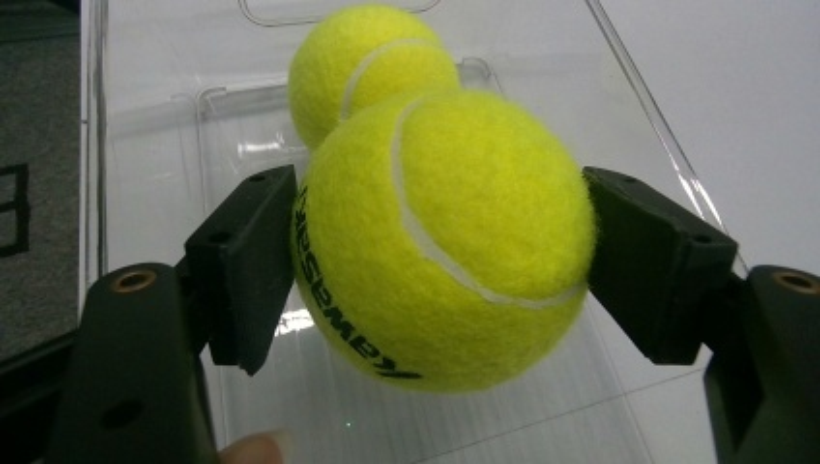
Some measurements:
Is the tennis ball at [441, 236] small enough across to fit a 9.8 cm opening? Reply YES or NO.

YES

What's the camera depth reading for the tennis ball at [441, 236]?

approx. 7.6 cm

